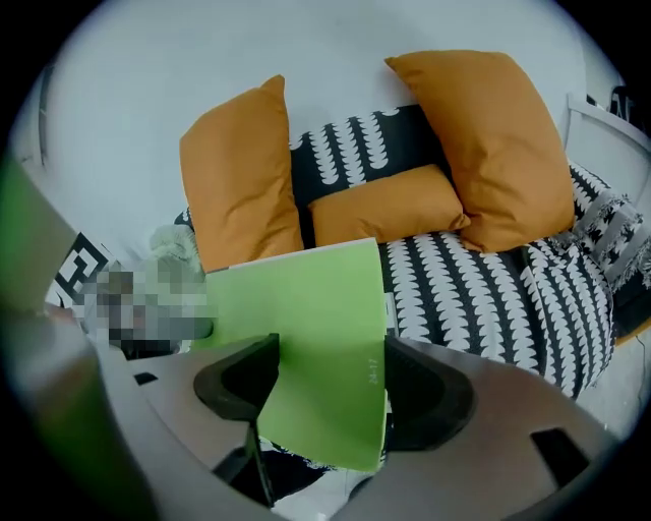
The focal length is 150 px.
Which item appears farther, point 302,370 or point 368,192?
point 368,192

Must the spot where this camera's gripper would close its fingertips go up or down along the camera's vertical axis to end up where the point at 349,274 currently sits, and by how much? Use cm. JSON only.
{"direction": "up", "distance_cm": 4.5}

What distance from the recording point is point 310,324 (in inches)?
3.70

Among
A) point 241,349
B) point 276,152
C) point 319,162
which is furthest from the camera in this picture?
point 319,162

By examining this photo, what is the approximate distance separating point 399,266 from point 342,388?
0.909ft

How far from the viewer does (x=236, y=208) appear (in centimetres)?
27.9

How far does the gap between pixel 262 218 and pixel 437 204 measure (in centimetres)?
36.0

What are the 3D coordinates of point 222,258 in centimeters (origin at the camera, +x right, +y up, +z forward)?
(-26.3, 0.5, 33.6)

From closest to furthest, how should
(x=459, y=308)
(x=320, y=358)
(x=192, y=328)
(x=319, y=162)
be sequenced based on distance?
(x=320, y=358) < (x=192, y=328) < (x=459, y=308) < (x=319, y=162)

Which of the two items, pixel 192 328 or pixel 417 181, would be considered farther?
pixel 417 181

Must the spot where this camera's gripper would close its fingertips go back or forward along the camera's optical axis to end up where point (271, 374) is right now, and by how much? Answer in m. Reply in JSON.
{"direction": "back", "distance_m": 0.031}

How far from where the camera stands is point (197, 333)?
127 mm

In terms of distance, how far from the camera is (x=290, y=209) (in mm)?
341

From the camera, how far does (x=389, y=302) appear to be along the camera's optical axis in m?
0.23

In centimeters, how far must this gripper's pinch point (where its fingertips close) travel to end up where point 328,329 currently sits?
2.2

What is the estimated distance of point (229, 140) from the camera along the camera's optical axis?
0.765 ft

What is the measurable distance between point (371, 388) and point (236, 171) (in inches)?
14.88

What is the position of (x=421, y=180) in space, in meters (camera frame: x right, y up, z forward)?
(0.200, 0.174, 0.280)

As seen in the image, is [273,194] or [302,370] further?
[273,194]

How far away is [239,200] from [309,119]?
310 mm

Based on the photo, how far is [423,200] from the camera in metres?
0.27

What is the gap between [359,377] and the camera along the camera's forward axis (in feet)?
0.24

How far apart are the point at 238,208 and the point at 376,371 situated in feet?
1.12

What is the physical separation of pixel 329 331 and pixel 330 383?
0.03 metres

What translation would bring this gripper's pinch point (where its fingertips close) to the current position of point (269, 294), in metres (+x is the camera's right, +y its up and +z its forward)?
(-0.038, 0.028, 0.004)

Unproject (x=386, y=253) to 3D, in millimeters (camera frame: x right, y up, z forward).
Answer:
(131, 16, 339)

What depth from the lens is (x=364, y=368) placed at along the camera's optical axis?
7.4 centimetres
